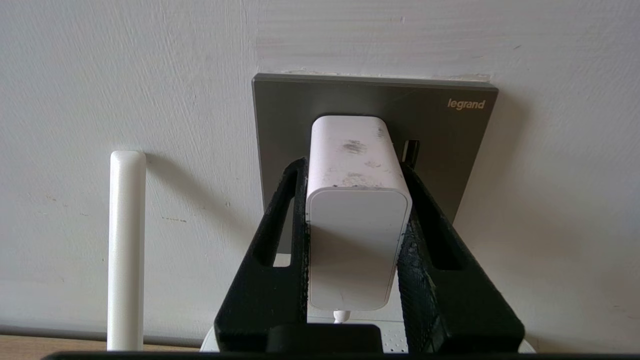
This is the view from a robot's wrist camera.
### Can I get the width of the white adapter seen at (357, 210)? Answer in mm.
30 millimetres.

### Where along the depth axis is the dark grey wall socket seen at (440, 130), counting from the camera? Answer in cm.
12.3 centimetres.

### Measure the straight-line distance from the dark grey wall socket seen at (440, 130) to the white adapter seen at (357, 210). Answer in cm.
5.5 centimetres.

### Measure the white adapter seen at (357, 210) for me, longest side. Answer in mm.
72 millimetres.

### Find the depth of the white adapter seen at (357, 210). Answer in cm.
9.3 centimetres.

